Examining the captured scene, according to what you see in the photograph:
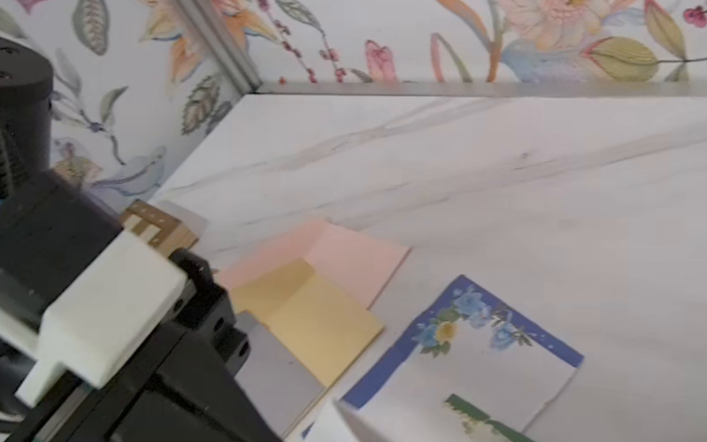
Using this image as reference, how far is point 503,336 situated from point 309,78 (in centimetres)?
56.2

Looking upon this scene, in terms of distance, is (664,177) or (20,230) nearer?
(20,230)

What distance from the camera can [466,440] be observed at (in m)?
0.365

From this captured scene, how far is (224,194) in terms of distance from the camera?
746 millimetres

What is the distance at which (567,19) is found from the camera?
1.811ft

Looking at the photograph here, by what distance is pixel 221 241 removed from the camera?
0.680 meters

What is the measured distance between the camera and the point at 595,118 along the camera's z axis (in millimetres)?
514

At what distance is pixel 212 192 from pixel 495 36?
379 millimetres

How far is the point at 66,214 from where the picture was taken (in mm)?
161

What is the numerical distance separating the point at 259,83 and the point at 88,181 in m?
0.274

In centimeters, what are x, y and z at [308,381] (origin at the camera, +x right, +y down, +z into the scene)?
(-3.3, 11.8, 46.9)

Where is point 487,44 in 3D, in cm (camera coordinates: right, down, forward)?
(14.5, -17.3, 63.1)

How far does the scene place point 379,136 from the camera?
0.668 m

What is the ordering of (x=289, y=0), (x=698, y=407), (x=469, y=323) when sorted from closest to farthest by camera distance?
1. (x=698, y=407)
2. (x=469, y=323)
3. (x=289, y=0)

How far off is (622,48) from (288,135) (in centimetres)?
40.7

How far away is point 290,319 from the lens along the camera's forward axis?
52.9cm

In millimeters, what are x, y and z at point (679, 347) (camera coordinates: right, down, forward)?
(201, 72, 336)

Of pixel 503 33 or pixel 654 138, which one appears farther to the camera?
pixel 503 33

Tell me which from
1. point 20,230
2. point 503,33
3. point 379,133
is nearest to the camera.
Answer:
point 20,230

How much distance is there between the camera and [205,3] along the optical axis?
896 millimetres

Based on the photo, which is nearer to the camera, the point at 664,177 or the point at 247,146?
the point at 664,177

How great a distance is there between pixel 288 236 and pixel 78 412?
1.367 feet

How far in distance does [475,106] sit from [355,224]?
17.3 centimetres
